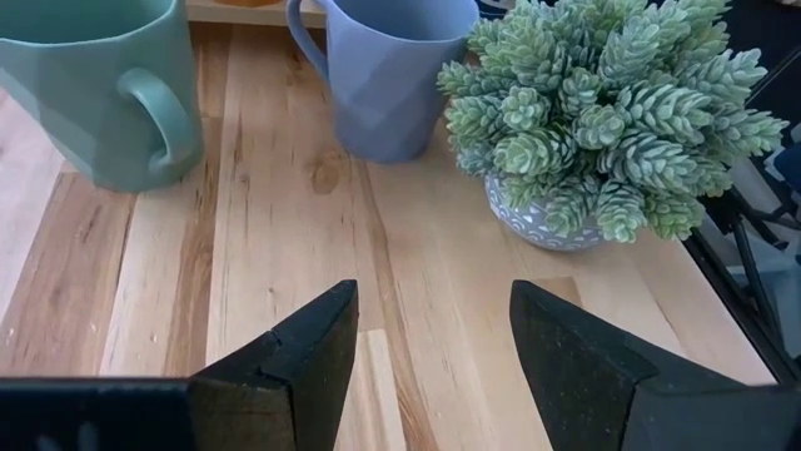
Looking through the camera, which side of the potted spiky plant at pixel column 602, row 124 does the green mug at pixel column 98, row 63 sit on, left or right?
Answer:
left
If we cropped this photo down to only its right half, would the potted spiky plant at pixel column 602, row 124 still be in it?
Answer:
yes
